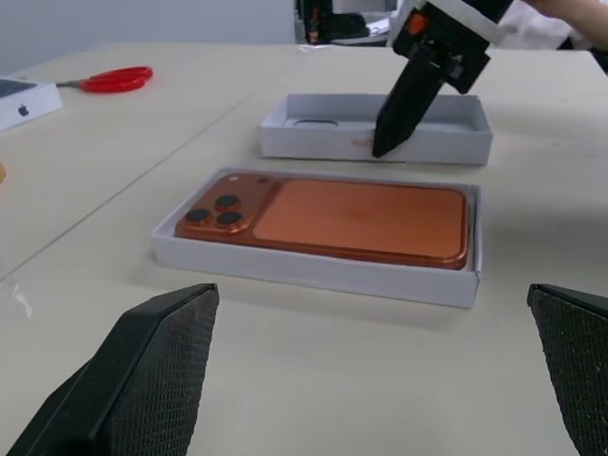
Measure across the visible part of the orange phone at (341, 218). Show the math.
Real size ~ 15.9 cm
Edge pixels: (193, 206), (468, 230)
Apparent size = sqrt((468 - 193)**2 + (230 - 206)**2) = 276 px
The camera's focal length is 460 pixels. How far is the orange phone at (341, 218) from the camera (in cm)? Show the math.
Distance from the camera = focal length * real size / apparent size = 460 * 15.9 / 276 = 26.5 cm
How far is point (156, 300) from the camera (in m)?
0.085
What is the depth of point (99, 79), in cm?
56.4
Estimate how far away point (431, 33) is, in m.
0.283
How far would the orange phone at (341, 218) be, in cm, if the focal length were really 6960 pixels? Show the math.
Distance from the camera = focal length * real size / apparent size = 6960 * 15.9 / 276 = 401.0 cm
